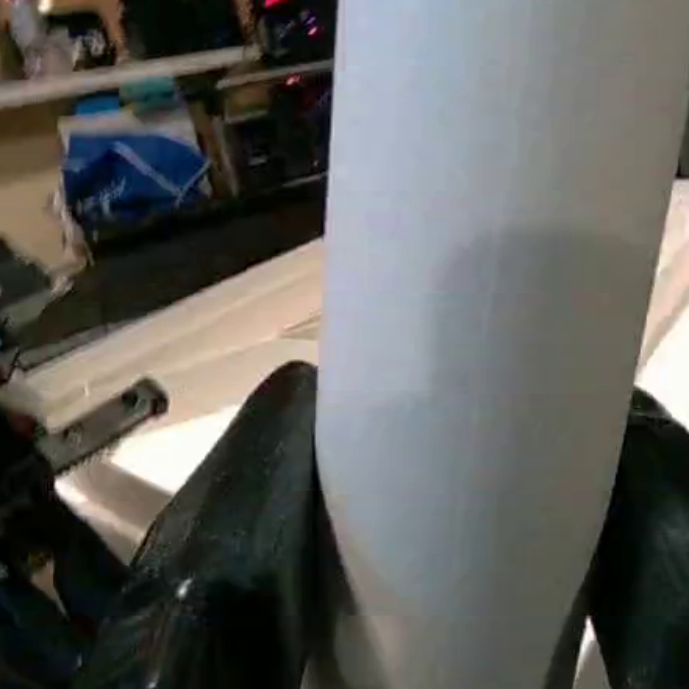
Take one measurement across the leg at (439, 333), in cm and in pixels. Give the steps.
True size ≈ 3.6 cm
Opposite edges: (324, 328), (639, 344)
Apparent size = √((639 - 324)² + (344 - 328)²) = 315 px
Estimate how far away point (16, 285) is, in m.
0.189
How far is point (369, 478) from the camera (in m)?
0.071
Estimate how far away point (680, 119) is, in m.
0.060
